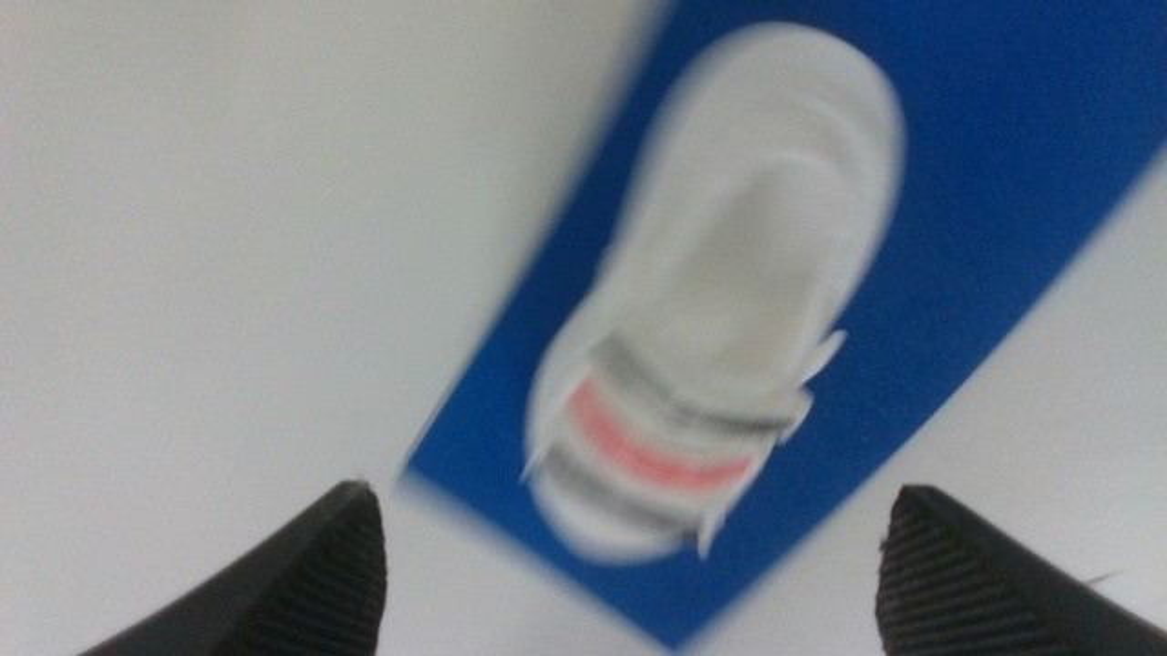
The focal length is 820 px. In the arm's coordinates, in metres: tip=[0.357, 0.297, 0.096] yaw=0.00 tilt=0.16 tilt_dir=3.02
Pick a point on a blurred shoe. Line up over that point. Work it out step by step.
Blurred shoe: pixel (732, 290)
Spot straight below the gripper: (664, 355)
Offset right in the picture ≈ 0.015 m
Offset up in the picture ≈ 0.017 m
Picture right, in the arm's axes = (cos(yaw), sin(yaw)) = (cos(0.00), sin(0.00)) = (1.000, 0.000)
Picture up, in the arm's axes = (-sin(yaw), cos(yaw)) = (0.000, 1.000)
Move = offset right × picture right + offset up × picture up = 0.015 × (1.000, 0.000) + 0.017 × (0.000, 1.000) = (0.015, 0.017) m
Goal = tip + move = (0.357, 0.297) + (0.015, 0.017) = (0.372, 0.314) m
Length of the move = √(0.015² + 0.017²) = 0.023 m
Lined up before moving (within 0.02 m)? 0.023 ≥ 0.02, so no
